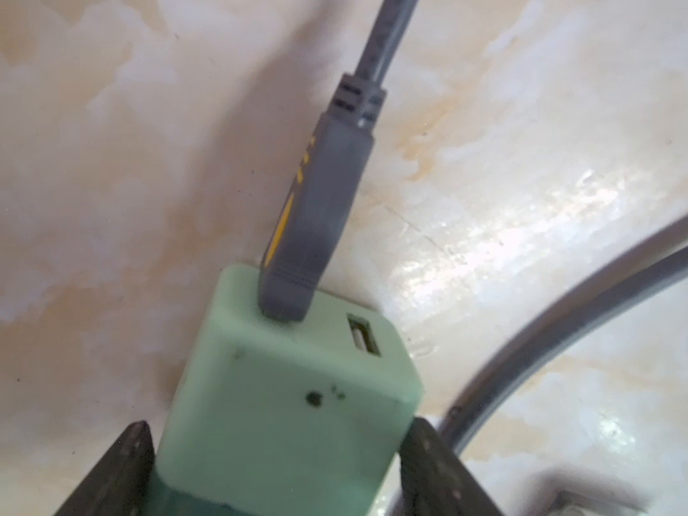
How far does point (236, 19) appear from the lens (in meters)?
0.072

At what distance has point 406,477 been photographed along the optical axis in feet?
0.330

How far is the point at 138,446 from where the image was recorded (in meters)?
0.083

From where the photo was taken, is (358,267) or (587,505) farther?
(587,505)

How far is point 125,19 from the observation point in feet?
0.225

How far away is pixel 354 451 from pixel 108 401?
59 mm

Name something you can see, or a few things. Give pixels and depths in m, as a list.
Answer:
- mint-green charger cube [290, 391]: 0.074 m
- grey USB plug [311, 209]: 0.068 m

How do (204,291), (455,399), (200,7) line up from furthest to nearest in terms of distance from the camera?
(455,399)
(204,291)
(200,7)

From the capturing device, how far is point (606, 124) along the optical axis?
9.3 centimetres

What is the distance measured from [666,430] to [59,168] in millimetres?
152

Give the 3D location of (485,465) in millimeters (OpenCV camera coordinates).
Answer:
(34, 48, 123)

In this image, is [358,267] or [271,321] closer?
[271,321]

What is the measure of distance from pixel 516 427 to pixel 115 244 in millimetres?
103

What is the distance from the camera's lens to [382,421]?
0.261 feet

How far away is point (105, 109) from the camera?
7.4 centimetres

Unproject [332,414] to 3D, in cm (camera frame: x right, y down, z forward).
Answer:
(-0.3, 2.4, 7.7)

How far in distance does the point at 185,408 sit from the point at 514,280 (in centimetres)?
7.2

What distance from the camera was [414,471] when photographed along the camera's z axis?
0.307 feet
